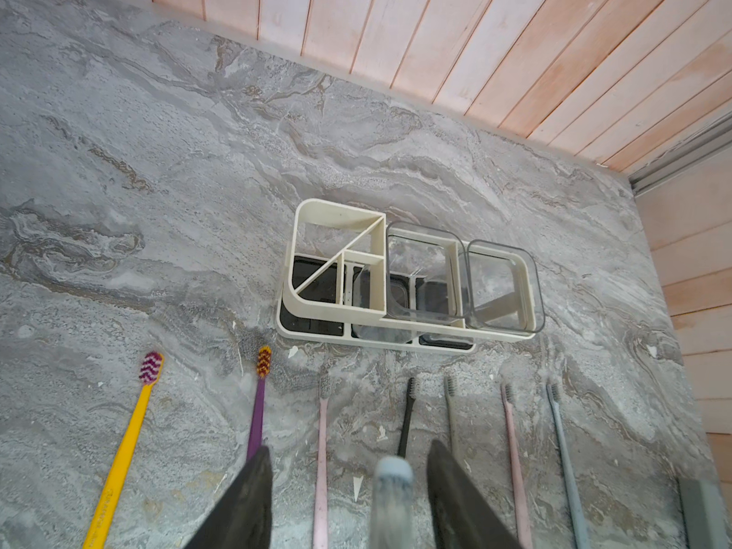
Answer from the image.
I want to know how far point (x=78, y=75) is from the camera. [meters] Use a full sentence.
The estimated depth of point (x=78, y=75) from the camera is 0.312 m.
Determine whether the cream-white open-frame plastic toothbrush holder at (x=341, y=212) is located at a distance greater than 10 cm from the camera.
Yes.
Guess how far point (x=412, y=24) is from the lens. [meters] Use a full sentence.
From the lens, point (x=412, y=24) is about 0.423 m away.
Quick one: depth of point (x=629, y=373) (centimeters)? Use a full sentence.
The depth of point (x=629, y=373) is 45.2 cm.
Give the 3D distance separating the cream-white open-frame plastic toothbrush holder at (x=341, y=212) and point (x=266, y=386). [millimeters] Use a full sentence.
The straight-line distance between the cream-white open-frame plastic toothbrush holder at (x=341, y=212) and point (x=266, y=386) is 166 mm.
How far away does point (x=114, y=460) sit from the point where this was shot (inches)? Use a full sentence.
In this image, the depth of point (x=114, y=460) is roughly 8.8 in.
